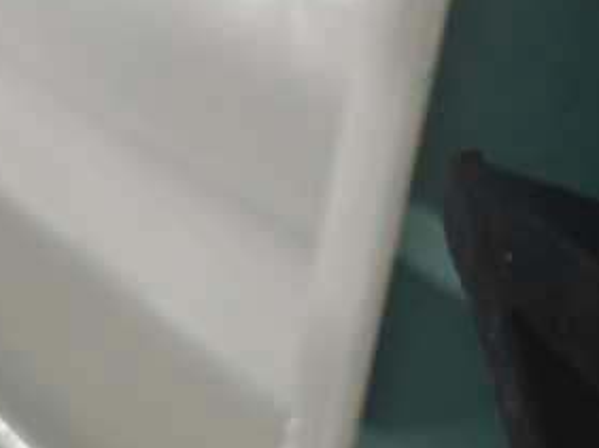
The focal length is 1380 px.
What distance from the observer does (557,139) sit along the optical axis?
217 mm

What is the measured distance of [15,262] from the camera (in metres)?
0.34

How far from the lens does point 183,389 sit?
303 millimetres

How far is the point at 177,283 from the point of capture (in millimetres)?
300

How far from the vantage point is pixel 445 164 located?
0.773 ft

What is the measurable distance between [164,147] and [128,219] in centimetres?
2.4

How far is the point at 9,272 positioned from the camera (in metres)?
0.34

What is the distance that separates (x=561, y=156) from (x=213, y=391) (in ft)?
0.36

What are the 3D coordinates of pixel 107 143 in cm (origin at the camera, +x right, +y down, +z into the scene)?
(-4.3, -1.8, 30.6)

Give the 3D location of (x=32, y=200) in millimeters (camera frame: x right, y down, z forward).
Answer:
(-65, -6, 336)

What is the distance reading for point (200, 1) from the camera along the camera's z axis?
27.1 centimetres

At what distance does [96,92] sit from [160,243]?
0.04 m

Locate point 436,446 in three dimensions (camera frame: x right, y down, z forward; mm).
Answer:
(25, 40, 255)

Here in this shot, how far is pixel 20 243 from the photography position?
1.110 ft

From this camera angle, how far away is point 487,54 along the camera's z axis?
22.3 centimetres

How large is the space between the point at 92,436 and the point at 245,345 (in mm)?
44
